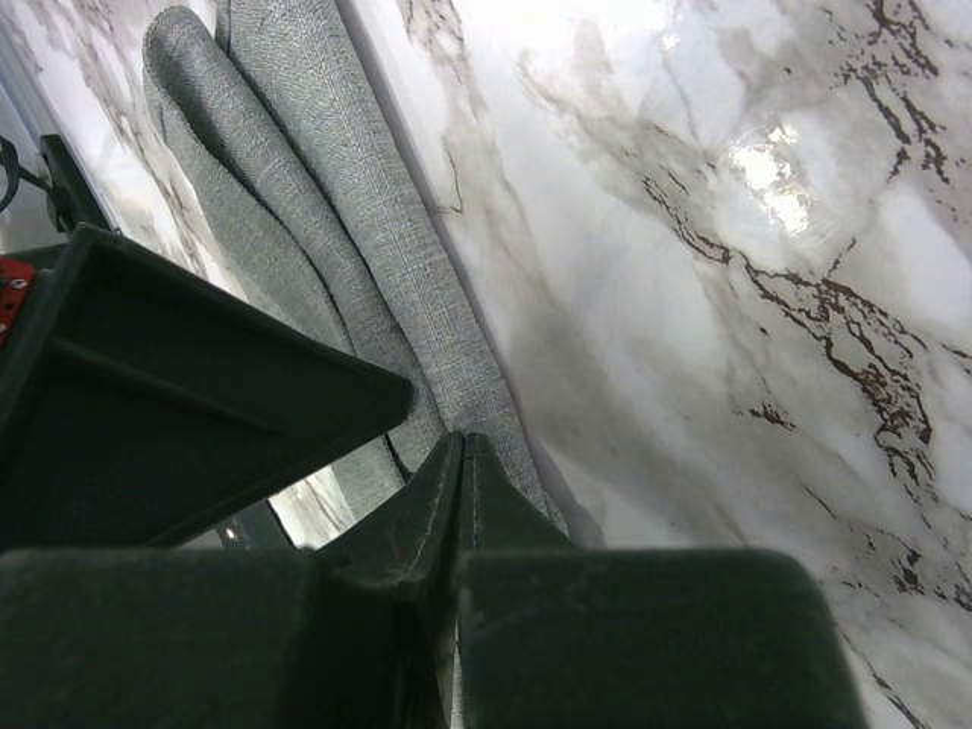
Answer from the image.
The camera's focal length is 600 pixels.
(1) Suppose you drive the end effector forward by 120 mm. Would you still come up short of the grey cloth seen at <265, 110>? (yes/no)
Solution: no
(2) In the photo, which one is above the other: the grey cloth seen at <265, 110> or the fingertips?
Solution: the grey cloth seen at <265, 110>
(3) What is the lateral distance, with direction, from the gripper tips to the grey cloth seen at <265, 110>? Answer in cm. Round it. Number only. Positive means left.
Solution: 6
